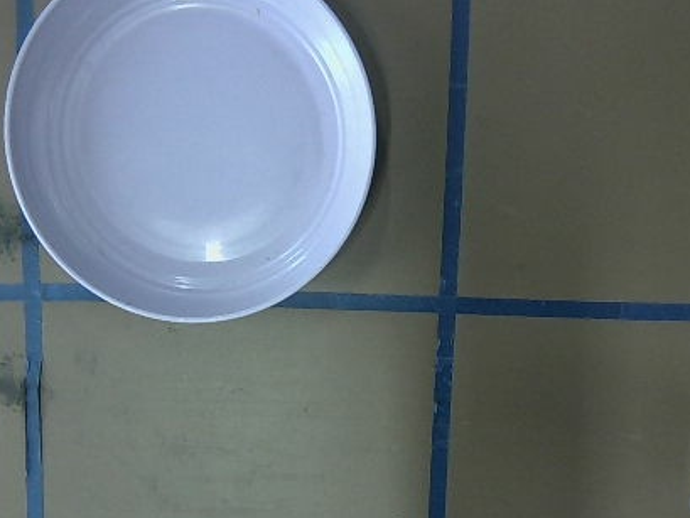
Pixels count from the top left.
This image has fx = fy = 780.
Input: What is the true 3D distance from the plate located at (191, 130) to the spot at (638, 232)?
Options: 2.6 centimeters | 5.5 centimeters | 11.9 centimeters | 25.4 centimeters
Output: 25.4 centimeters
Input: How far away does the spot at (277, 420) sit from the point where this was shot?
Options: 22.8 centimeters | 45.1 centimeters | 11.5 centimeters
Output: 45.1 centimeters
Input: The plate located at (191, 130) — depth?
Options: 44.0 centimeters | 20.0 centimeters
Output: 44.0 centimeters
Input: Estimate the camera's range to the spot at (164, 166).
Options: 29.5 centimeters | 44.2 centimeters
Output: 44.2 centimeters
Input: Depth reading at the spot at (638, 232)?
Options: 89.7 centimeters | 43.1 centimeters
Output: 43.1 centimeters
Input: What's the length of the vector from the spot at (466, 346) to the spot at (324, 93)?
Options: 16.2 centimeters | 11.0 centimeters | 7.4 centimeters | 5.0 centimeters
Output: 16.2 centimeters
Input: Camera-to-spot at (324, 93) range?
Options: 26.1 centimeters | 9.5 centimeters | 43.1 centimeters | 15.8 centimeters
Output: 43.1 centimeters
